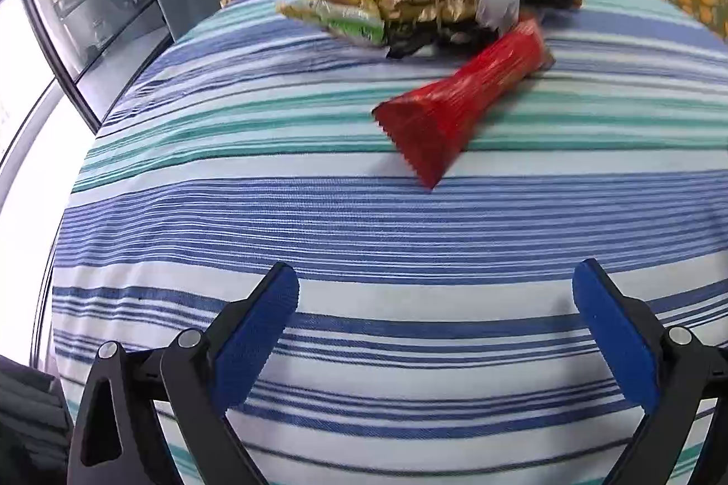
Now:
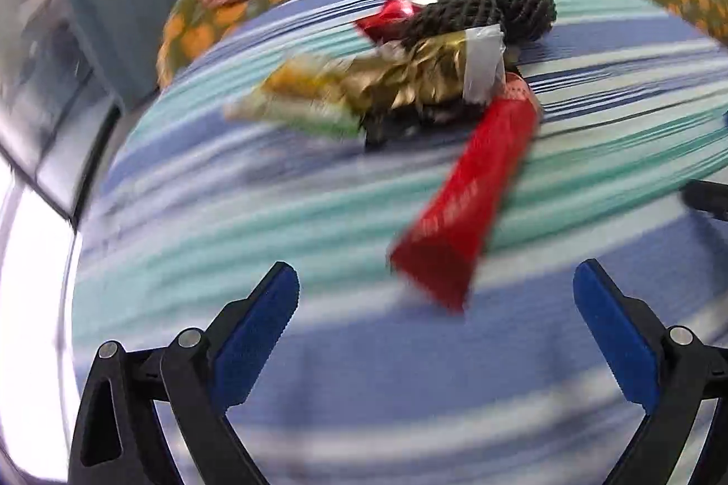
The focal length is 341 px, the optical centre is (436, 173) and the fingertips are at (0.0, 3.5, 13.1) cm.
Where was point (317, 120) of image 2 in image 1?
[350, 18]
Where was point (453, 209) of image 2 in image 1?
[442, 91]
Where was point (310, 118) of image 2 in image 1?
[345, 16]
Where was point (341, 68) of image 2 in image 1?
out of view
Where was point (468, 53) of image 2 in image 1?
out of view
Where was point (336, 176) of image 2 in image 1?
[356, 76]
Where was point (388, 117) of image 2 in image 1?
[410, 29]
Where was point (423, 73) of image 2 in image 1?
out of view
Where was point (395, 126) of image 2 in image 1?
[415, 40]
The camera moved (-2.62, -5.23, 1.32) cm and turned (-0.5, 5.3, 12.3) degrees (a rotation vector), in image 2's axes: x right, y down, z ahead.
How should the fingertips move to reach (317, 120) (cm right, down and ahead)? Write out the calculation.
Same point in image 1: (350, 18)
Lens distortion: too large to triangulate
Depth by eye: about 16.9 cm
Right of the camera: about -6.2 cm
Down from the camera: about -2.8 cm
Offset = (right, down, depth) - fingertips = (-6.2, -2.8, 16.9) - (0.0, 3.5, 13.1) = (-6.2, -6.3, 3.8) cm
If I closed now, would that point be between the fingertips? no
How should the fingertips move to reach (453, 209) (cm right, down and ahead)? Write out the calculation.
Same point in image 1: (442, 91)
Lens distortion: small
Without the rotation = (442, 91) rotated by (0.5, -5.3, -12.3) degrees = (393, 91)
Disparity in y = 91 - 209 = -118 px
Pixels from centre = 91 - 173 = -82 px
Depth = (focal length * move down - pixels from centre * move ahead) / disparity = (341 * (-5.23) - (-82) * 1.32) / (-118) = (-1783.43 - (-108.24)) / (-118) = -1675.19 / (-118) = 14.2 cm
Right of the camera = (x - centre x) * depth / focal length = (453 - 436) * 14.2 / 341 = 0.7 cm
Down from the camera = (y - centre y) * depth / focal length = (209 - 173) * 14.2 / 341 = 1.5 cm
Offset = (right, down, depth) - fingertips = (0.7, 1.5, 14.2) - (0.0, 3.5, 13.1) = (0.7, -2.0, 1.1) cm
If I closed now, would that point be between the fingertips? no
